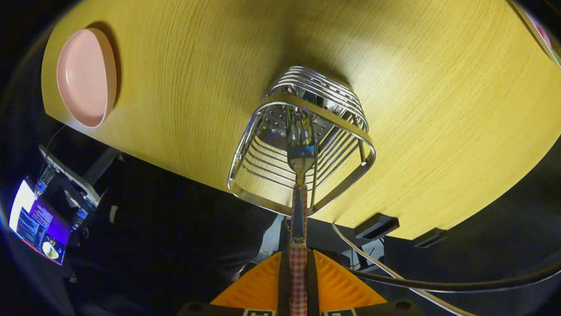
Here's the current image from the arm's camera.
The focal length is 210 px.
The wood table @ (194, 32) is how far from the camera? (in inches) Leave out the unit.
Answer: 6.5
